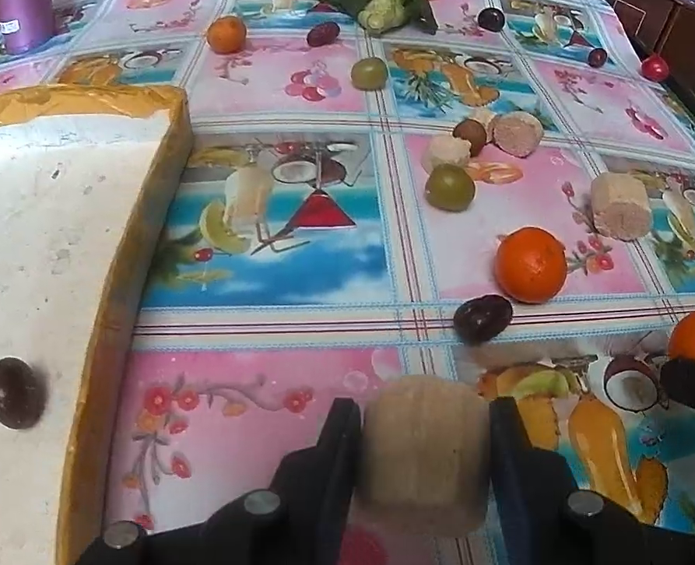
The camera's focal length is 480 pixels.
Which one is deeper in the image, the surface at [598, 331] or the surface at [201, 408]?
The surface at [598, 331].

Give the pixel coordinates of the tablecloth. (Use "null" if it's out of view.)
[273, 297]

